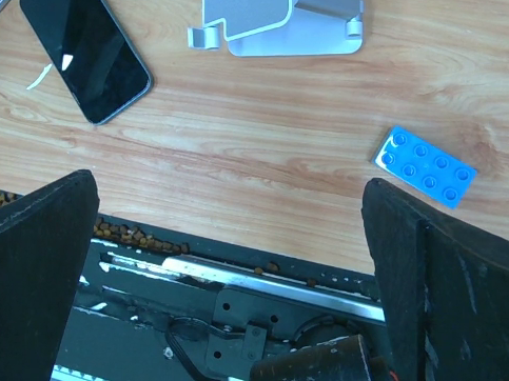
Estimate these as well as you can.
The camera sees the white folding stand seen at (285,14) at a depth of 283 mm.
From the hand's current position, the white folding stand is to the right.
